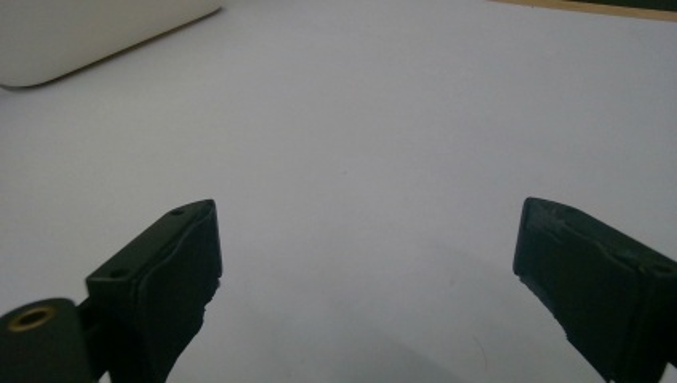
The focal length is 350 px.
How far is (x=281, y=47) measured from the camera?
321 millimetres

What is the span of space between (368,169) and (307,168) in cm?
3.5

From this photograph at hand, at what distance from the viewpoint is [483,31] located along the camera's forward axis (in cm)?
32.2

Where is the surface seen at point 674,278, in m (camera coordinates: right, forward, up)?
(0.056, 0.058, -0.015)

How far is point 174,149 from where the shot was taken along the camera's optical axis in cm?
21.9

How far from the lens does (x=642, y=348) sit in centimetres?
6.1

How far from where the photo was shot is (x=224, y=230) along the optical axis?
0.171m

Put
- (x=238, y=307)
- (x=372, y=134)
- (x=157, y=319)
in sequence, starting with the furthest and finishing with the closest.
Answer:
(x=372, y=134)
(x=238, y=307)
(x=157, y=319)

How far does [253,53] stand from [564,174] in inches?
10.36

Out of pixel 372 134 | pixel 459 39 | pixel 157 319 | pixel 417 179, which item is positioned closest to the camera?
pixel 157 319

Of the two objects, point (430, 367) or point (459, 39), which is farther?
point (459, 39)

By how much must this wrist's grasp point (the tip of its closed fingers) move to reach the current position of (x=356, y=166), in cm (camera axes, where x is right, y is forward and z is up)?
(0.2, 8.6, 2.0)

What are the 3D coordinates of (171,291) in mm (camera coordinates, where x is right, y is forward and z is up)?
(-33, 69, -20)

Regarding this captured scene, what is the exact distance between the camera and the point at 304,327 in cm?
13.5

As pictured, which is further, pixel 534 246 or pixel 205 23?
pixel 205 23

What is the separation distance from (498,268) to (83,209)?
0.211m

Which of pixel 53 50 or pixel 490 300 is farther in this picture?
pixel 53 50

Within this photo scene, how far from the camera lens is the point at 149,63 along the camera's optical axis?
0.312 metres

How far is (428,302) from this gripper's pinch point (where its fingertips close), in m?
0.054

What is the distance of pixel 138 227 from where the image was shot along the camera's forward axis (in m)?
0.175

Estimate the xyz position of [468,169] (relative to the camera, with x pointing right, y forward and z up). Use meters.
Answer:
(0.072, 0.192, 0.012)

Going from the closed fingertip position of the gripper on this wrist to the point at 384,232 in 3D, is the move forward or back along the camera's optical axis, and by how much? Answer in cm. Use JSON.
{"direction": "forward", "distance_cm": 5.3}

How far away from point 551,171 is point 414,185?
76 mm

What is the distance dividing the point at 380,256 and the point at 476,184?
0.227ft

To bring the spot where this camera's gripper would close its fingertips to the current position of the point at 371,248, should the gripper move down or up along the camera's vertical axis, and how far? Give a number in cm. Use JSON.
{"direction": "down", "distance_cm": 2.0}

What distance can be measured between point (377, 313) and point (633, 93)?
0.243 m

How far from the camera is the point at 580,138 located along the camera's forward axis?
207 millimetres
